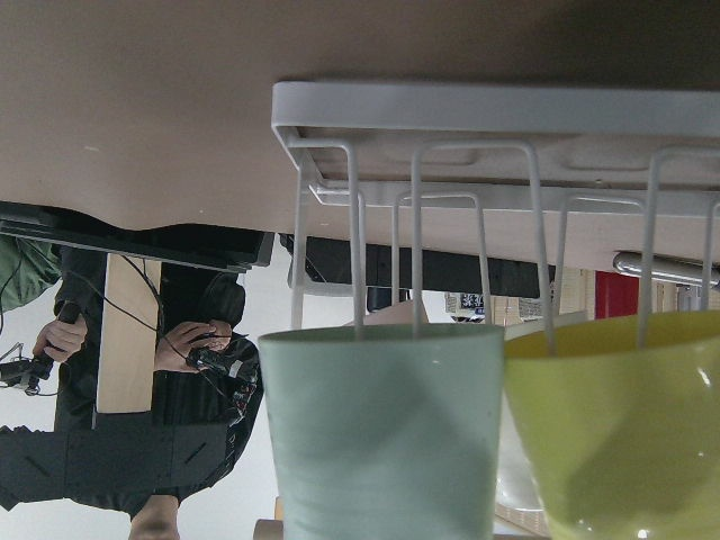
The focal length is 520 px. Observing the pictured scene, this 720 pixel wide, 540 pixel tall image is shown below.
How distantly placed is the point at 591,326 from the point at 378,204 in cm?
13.8

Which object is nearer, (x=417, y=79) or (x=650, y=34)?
(x=650, y=34)

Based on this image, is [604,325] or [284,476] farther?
[604,325]

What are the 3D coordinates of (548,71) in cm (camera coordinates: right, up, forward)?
(5.5, 6.0, 15.5)

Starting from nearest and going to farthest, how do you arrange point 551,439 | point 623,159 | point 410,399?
point 410,399, point 551,439, point 623,159

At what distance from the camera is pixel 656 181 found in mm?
209

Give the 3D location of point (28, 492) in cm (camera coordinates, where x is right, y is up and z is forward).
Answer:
(-58.8, -38.8, 92.0)

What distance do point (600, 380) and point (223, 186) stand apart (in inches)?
10.01

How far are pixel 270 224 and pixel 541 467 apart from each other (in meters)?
0.361

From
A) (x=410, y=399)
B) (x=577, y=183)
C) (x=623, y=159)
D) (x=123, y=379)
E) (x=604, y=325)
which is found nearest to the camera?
(x=410, y=399)

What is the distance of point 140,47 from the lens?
0.500 feet

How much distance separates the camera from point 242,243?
55.5cm

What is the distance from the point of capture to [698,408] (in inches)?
5.01

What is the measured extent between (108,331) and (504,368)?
0.996m

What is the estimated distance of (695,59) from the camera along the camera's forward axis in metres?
0.142

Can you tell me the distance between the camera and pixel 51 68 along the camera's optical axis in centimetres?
16.8

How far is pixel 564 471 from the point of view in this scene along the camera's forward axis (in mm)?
146

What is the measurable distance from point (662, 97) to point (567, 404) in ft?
0.323

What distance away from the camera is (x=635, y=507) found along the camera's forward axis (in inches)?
5.22

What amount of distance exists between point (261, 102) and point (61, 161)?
0.159 metres

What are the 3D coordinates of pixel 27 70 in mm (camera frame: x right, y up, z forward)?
(-109, 66, 170)

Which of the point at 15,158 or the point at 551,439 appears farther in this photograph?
the point at 15,158

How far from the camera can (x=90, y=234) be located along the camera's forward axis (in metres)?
0.467
